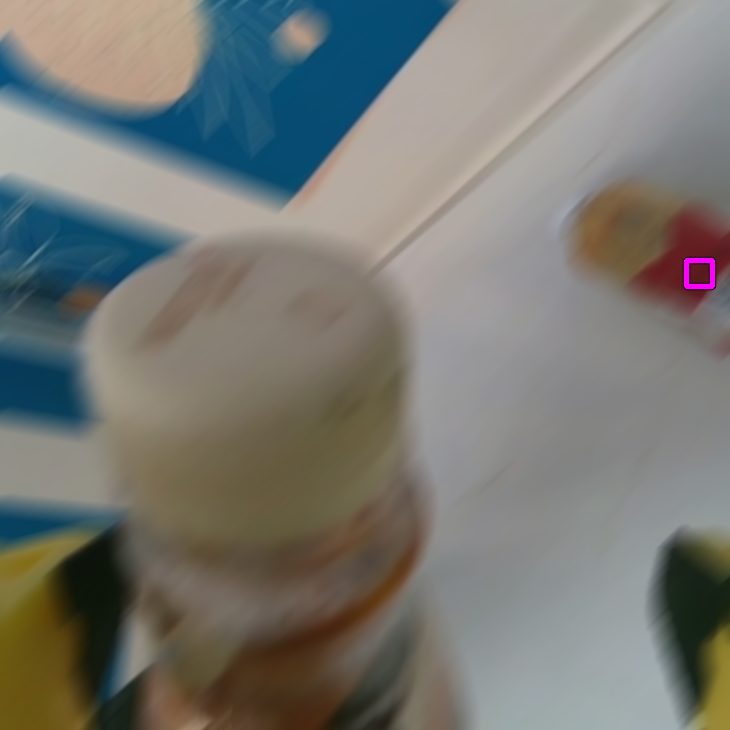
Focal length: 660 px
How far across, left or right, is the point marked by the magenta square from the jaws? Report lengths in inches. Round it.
Right: 6 in.
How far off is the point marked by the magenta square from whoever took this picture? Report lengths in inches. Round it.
13 in.
